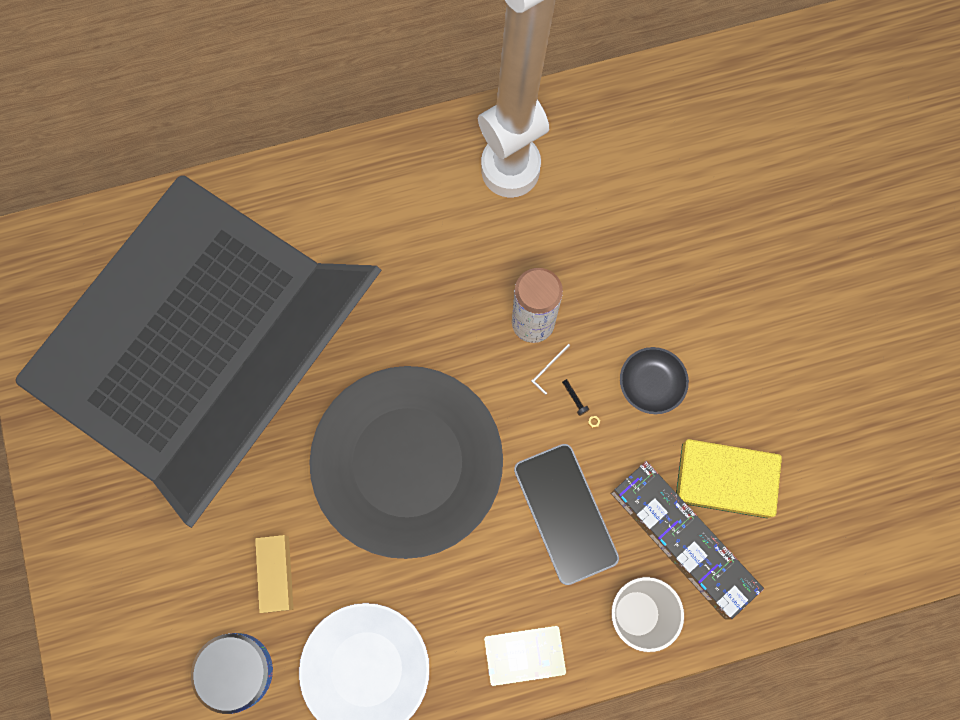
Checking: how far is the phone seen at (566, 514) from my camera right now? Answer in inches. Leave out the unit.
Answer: 45.6
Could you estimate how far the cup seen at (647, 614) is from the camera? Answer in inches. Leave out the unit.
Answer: 44.7
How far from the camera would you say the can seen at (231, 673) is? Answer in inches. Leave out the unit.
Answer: 43.0
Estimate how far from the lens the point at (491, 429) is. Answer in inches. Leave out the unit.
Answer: 46.2
